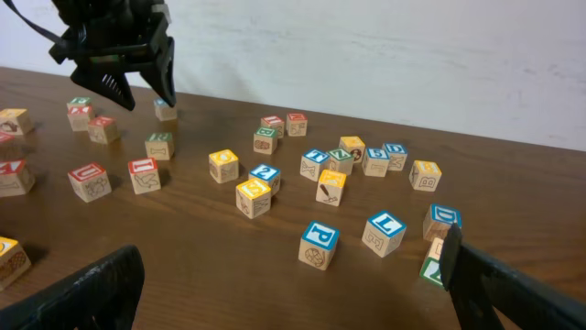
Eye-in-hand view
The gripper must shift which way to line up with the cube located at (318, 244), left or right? right
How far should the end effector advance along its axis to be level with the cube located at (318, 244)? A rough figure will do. ~15 centimetres
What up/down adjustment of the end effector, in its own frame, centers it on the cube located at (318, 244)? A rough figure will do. down: 11 centimetres
